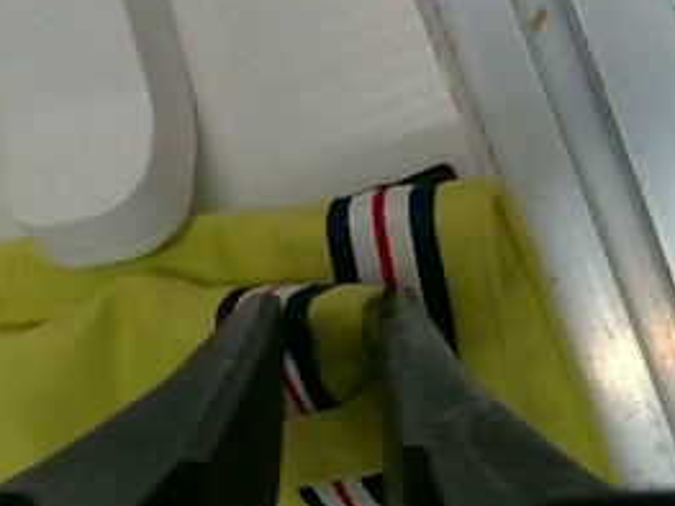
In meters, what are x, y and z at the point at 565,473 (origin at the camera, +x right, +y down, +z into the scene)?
(0.018, 0.018, 0.082)

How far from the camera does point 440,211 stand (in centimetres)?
16.4

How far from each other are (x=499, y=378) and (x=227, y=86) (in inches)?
2.89

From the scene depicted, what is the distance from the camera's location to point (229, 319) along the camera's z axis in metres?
0.13

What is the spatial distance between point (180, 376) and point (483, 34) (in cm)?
10.2

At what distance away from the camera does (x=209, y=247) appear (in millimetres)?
184

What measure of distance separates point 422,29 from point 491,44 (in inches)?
0.55

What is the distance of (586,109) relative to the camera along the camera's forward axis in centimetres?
18.7

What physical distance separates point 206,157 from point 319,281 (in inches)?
1.54

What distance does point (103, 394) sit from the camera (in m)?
0.19

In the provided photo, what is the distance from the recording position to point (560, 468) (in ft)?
0.27

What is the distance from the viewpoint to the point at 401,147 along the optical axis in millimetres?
188

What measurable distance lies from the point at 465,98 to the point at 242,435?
108 mm

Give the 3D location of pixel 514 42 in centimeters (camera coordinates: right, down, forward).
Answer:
(3.3, -3.9, 18.5)

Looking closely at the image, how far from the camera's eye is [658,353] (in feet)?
0.65

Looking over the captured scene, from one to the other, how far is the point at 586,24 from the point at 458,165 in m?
0.04

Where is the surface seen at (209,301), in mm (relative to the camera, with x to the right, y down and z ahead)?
(-23, 8, 182)

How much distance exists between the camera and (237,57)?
0.19 m
